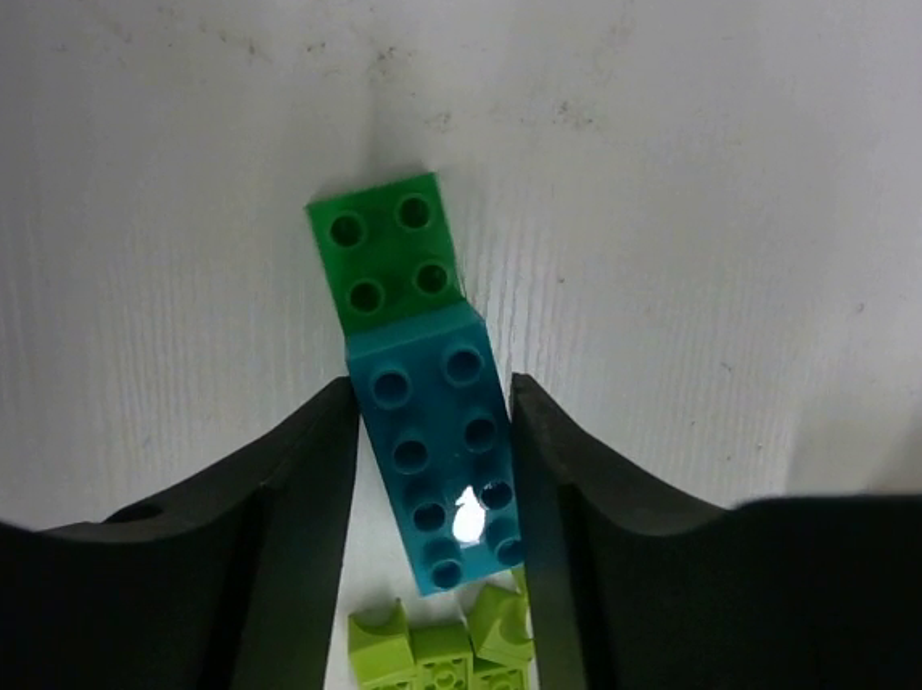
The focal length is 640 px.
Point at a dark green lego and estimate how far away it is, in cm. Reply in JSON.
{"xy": [383, 240], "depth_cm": 14.8}
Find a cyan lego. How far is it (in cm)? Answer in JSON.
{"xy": [423, 372], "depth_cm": 13.9}
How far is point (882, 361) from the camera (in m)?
0.20
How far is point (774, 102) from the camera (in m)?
0.17
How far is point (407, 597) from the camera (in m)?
0.18
